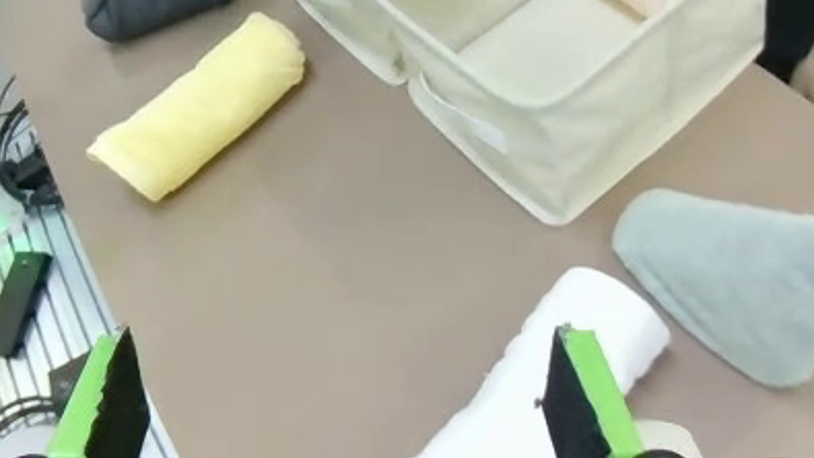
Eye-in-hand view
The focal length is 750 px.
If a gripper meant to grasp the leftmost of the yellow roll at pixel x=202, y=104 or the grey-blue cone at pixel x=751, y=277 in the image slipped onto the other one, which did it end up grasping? The grey-blue cone.
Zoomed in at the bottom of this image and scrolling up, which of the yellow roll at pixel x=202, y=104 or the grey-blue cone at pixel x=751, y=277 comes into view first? The grey-blue cone.
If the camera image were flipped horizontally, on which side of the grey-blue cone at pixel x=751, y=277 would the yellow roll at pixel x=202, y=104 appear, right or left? Right.
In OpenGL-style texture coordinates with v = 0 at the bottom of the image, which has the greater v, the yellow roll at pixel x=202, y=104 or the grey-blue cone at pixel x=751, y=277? The yellow roll.
